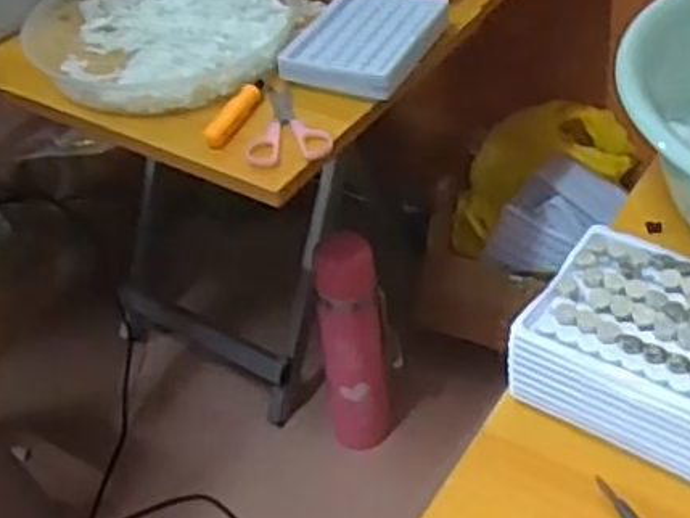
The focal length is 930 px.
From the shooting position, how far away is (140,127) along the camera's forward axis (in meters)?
0.686

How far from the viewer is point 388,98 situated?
2.229 feet

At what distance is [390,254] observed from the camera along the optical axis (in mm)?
1106

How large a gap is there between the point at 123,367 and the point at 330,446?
255 millimetres

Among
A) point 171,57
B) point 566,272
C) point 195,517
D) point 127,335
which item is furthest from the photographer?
point 127,335

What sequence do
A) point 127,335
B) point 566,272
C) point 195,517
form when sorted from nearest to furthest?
point 566,272
point 195,517
point 127,335

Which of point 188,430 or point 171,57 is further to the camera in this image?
point 188,430

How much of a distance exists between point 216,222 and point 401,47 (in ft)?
1.656

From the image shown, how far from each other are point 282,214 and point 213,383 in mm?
225

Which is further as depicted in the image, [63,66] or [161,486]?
[161,486]

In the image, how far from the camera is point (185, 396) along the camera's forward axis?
106.8 cm

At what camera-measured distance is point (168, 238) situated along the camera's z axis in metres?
1.114

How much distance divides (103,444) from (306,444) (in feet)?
0.733

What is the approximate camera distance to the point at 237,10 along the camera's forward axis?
744mm

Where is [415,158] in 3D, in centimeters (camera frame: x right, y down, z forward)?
(9.4, -13.4, 124.5)

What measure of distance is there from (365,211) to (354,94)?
386 mm

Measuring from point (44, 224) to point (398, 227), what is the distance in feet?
1.320

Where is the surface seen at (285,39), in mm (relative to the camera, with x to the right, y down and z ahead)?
(-46, -170, 723)

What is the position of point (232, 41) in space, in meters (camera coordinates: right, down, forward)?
(-0.087, -0.169, 0.724)

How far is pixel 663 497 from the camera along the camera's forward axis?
43.7 centimetres

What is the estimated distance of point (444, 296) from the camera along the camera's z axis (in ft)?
3.410

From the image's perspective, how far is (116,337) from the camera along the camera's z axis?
1.082 m

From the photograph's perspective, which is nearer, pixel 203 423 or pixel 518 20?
pixel 203 423
